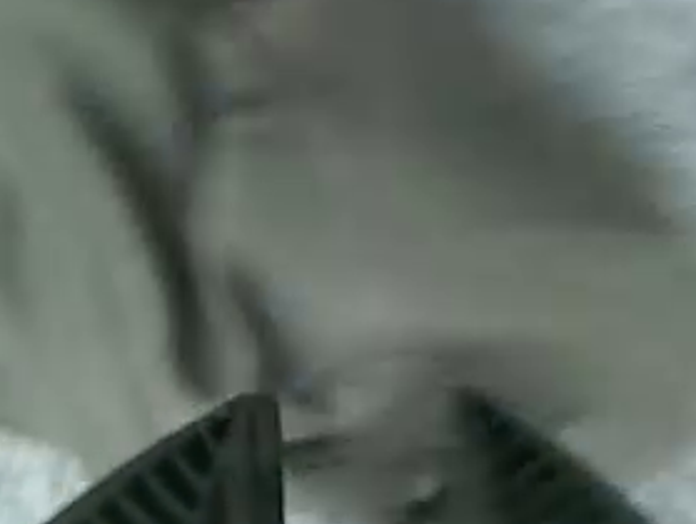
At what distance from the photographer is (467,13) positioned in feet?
0.710

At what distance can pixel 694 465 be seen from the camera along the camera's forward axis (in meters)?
0.242

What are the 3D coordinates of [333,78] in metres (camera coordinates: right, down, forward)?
(-0.003, -0.034, 0.206)

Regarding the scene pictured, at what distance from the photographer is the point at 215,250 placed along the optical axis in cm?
21.4

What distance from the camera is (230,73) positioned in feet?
0.684

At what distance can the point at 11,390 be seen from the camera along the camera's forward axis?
0.741 ft

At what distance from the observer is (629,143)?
226 mm

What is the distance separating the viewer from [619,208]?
0.215m

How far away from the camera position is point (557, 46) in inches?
8.74

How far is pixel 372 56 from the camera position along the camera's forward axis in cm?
20.6
